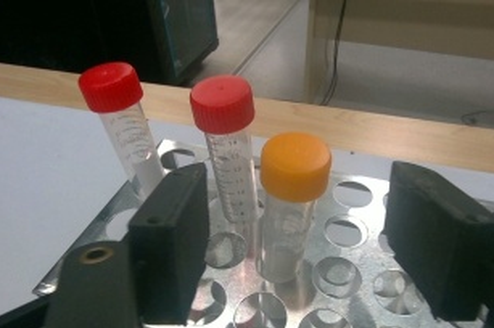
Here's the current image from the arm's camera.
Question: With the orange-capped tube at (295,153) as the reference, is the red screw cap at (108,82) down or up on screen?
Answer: up

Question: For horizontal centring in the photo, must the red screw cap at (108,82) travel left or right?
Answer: right

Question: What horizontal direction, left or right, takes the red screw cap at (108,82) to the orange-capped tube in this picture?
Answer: right

